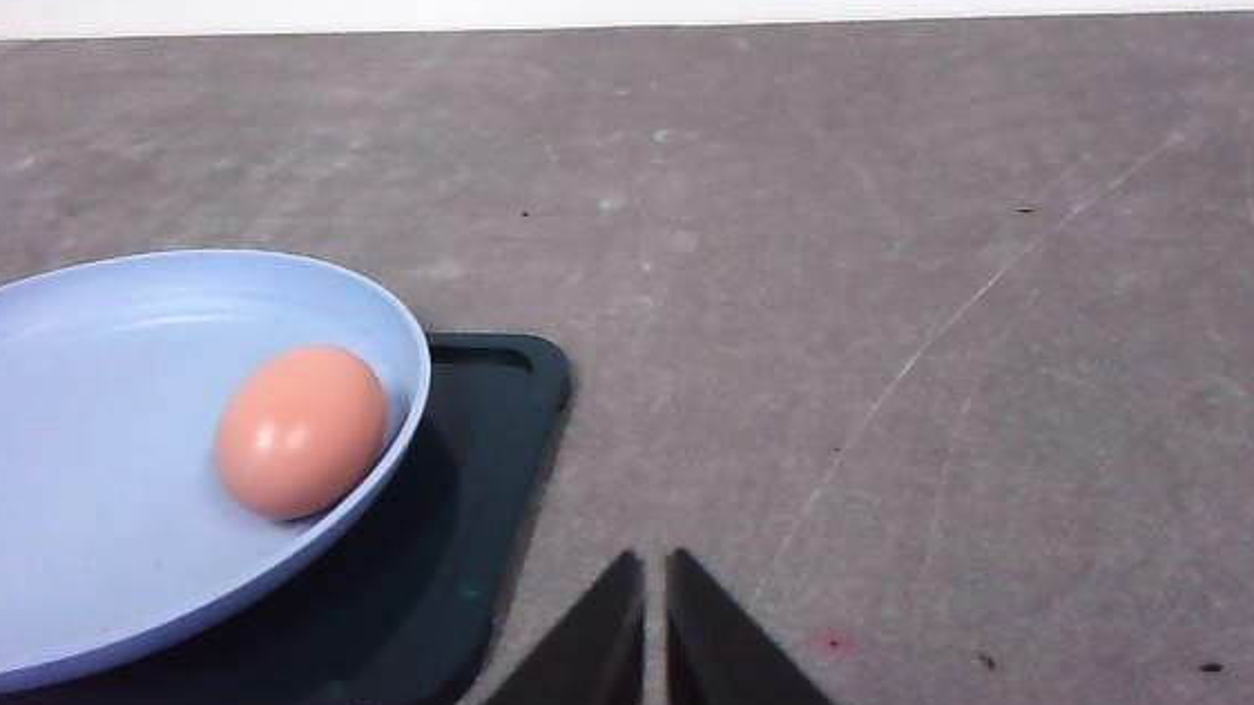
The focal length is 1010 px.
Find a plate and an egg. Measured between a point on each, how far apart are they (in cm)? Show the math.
Plate: at (83, 532), depth ≈ 30.0 cm
Egg: at (302, 425), depth ≈ 27.9 cm
Difference in the image plane ≈ 7.9 cm
Depth difference = 30.0 - 27.9 = 2.1 cm
Straight-line distance = sqrt(difference in the image plane^2 + depth difference^2) = sqrt(7.9^2 + 2.1^2) = 8.2 cm
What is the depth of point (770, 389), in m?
0.349
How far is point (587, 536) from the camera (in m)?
0.295
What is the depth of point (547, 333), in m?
0.387
